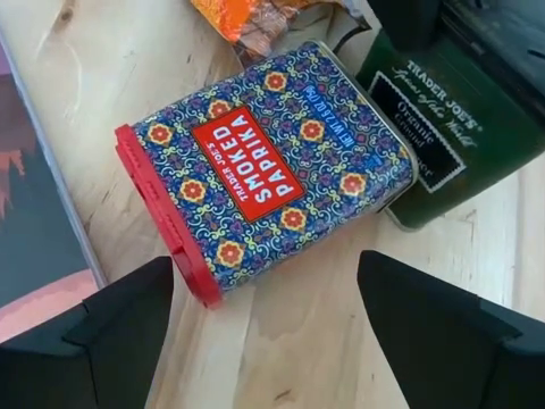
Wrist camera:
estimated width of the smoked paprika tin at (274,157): 8 cm.
